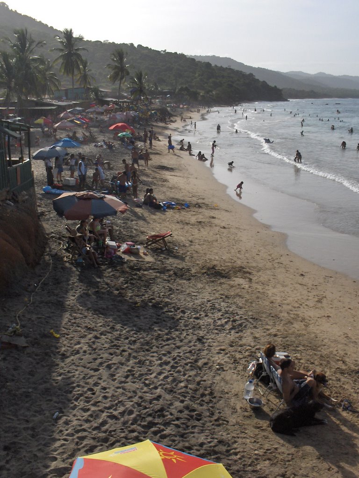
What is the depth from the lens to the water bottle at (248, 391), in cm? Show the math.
Edges: (250, 379), (247, 400)
Real size across the view ~ 30.2 cm
Apparent size = sqrt((250 - 247)**2 + (400 - 379)**2) = 21 px
Focal length ~ 440 px
Depth = focal length * real size / apparent size = 440 * 30.2 / 21 = 632.8 cm
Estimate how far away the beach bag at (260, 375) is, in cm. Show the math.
Edges: (256, 363), (268, 385)
Real size across the view ~ 38.6 cm
Apparent size = sqrt((268 - 256)**2 + (385 - 363)**2) = 25 px
Depth = focal length * real size / apparent size = 440 * 38.6 / 25 = 679.4 cm
